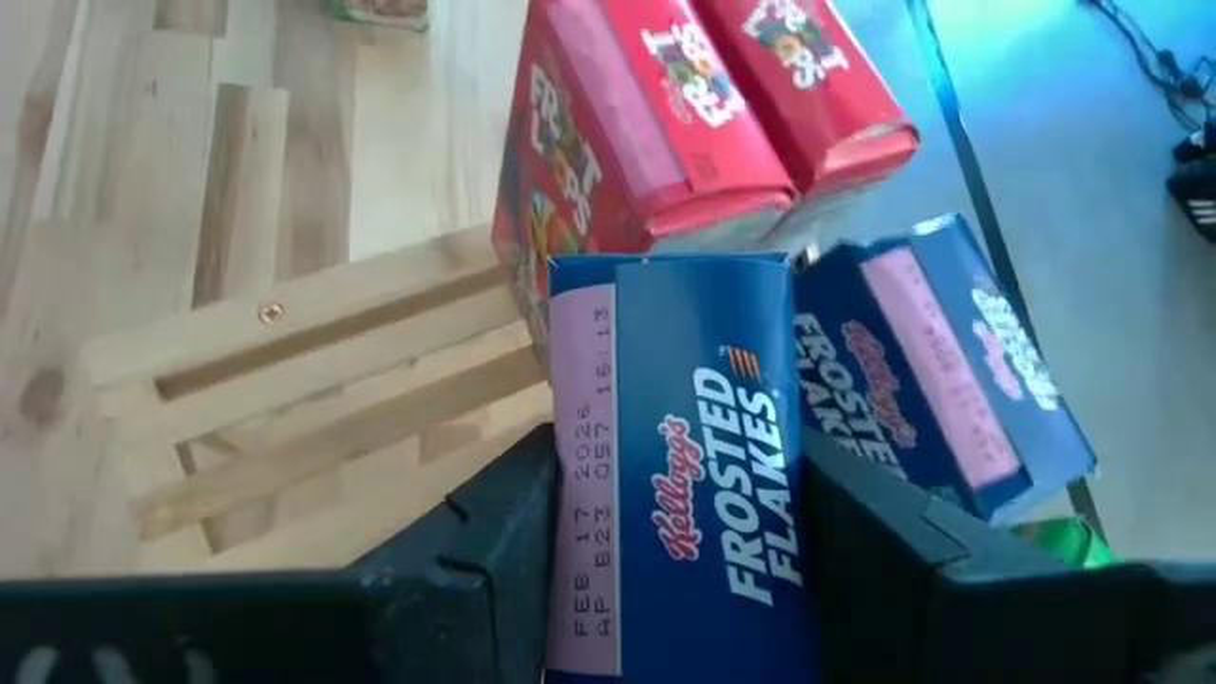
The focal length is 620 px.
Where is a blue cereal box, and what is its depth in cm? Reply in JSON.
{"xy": [681, 601], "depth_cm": 8.0}
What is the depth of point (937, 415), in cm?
13.6
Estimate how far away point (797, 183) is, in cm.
15.5
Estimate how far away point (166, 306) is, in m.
0.37
